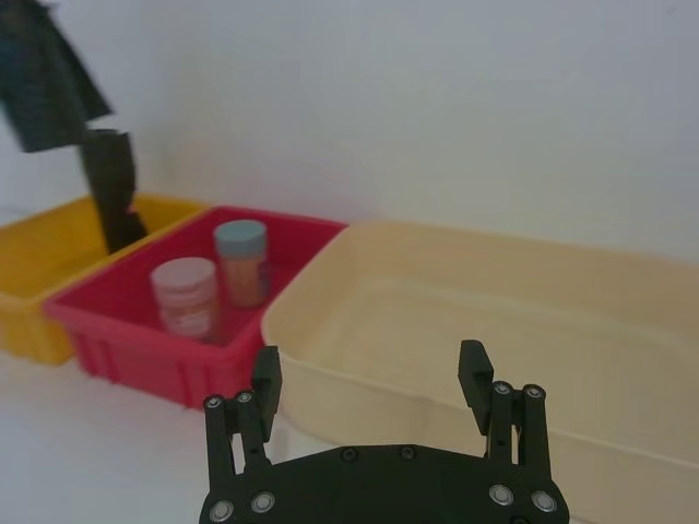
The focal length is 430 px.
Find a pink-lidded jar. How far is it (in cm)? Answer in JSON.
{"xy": [182, 283], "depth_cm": 33.8}
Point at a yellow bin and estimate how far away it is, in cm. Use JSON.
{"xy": [51, 250], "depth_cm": 51.2}
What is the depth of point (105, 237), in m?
0.489
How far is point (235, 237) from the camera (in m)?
0.414
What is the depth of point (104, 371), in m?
0.346
